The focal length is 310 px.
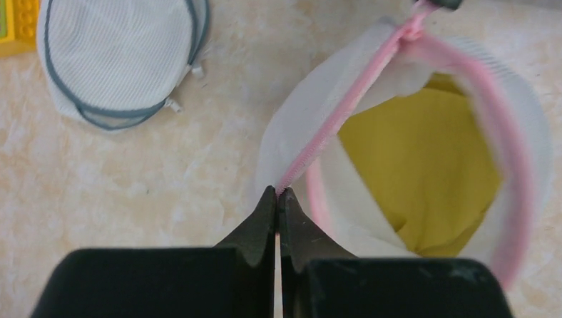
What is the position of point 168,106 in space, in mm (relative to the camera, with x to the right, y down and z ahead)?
(-120, -56, 328)

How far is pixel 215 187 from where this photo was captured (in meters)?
0.315

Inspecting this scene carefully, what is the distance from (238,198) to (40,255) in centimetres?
26.3

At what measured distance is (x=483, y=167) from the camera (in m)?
0.254

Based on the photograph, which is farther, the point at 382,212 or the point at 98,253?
the point at 382,212

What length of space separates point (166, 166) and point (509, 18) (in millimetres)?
347

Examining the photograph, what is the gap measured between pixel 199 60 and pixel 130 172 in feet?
0.470

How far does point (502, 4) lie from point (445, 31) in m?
0.048

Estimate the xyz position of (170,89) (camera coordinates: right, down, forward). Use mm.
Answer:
(-106, -67, 295)

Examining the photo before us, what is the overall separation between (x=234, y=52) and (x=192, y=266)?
30.6cm

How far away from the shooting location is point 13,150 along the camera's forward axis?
37.6cm

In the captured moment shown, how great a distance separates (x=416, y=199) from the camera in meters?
0.266

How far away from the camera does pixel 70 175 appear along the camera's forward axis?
14.01 inches

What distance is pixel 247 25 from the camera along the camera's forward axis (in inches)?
12.16

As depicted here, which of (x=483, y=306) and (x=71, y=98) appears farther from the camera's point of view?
(x=71, y=98)

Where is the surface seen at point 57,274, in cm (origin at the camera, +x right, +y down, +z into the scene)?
(-2.4, 1.2, 3.3)

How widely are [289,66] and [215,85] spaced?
0.259ft

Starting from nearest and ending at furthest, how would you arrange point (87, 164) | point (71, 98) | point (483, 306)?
point (483, 306) < point (71, 98) < point (87, 164)

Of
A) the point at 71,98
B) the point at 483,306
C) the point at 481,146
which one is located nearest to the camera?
the point at 483,306

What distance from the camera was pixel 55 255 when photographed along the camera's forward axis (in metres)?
0.359

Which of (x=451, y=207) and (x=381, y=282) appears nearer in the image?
(x=381, y=282)

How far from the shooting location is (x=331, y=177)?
26.3 centimetres

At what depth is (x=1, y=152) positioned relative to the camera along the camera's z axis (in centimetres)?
38.0
